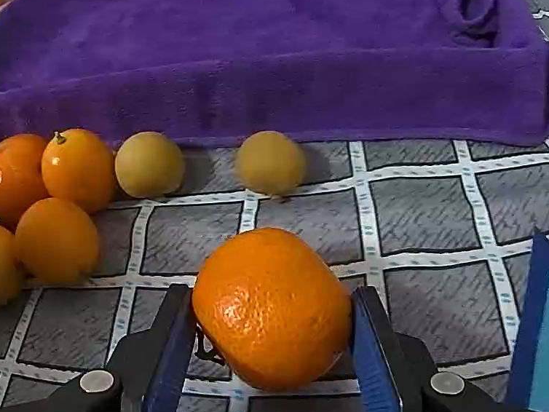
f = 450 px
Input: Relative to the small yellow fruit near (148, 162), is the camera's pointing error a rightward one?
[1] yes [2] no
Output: [1] yes
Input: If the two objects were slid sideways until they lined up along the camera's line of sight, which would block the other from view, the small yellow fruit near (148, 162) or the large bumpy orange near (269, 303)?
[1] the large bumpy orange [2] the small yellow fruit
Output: [1] the large bumpy orange
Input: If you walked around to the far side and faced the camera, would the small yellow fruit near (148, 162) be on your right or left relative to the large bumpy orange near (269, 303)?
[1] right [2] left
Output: [1] right
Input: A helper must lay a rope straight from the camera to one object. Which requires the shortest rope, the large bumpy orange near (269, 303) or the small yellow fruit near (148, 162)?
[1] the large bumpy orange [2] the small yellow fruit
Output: [1] the large bumpy orange
